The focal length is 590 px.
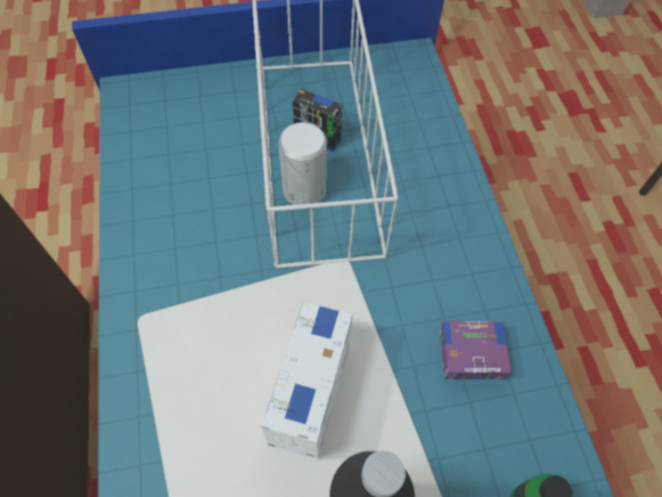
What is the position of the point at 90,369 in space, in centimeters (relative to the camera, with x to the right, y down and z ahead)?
(-67.3, 33.9, 165.0)

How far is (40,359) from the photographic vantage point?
1.33 metres

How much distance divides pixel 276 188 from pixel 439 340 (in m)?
0.34

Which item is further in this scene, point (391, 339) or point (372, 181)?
point (372, 181)

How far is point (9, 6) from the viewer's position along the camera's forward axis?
2.42m

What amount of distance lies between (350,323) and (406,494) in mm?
240

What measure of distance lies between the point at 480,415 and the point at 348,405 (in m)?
0.17

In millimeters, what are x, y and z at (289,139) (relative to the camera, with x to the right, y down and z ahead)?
(-56, -149, 809)

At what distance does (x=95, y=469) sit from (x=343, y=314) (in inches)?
44.67

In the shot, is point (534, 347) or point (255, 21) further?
point (255, 21)

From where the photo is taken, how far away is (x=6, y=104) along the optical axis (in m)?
2.15

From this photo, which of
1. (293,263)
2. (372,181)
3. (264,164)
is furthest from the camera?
(372,181)

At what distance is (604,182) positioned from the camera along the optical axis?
2003 mm

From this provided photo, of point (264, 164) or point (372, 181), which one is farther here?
point (372, 181)

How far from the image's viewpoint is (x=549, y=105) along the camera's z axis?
2180mm

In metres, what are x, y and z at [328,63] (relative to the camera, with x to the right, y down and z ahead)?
(-0.004, -0.328, 1.049)

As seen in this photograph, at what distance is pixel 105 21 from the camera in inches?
37.45

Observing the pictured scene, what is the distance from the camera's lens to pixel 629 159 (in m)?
2.06

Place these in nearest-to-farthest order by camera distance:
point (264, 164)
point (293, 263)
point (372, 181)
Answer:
point (264, 164), point (293, 263), point (372, 181)

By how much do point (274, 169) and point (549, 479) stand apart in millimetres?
583

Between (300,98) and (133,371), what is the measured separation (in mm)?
461

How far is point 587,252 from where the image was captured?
1.86m

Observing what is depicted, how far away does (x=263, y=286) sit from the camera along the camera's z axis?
82.9 centimetres
